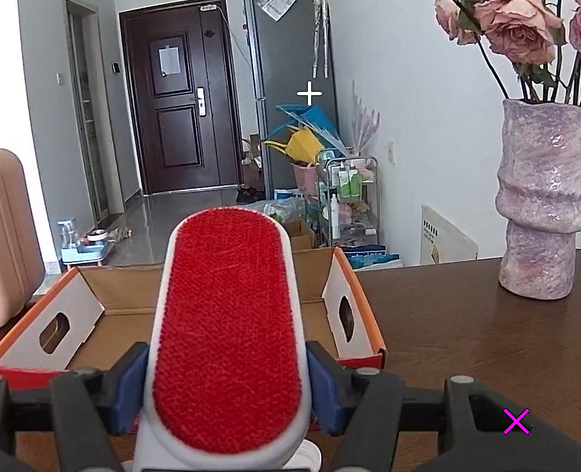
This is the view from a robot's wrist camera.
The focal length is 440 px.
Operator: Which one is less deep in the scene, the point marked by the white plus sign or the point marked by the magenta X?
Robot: The point marked by the magenta X.
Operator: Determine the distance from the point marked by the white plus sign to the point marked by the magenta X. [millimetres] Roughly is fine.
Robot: 3023 millimetres.
